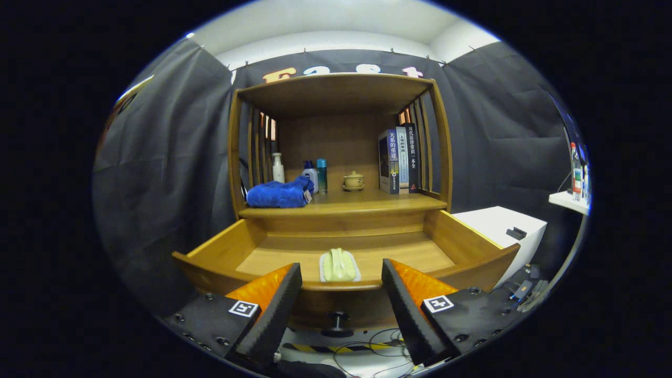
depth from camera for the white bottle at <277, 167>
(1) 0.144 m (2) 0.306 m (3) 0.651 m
(3)

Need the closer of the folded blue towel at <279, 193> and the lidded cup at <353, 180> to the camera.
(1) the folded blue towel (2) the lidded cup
(1)

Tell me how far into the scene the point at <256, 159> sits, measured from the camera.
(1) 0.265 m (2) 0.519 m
(2)

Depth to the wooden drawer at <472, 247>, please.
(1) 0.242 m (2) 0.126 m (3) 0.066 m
(1)

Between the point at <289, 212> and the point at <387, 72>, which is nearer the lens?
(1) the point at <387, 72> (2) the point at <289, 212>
(2)

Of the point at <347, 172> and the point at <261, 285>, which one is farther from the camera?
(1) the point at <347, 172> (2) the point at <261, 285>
(1)

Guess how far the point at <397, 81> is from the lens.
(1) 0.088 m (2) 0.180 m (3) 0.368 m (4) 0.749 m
(3)

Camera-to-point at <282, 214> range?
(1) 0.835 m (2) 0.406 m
(2)

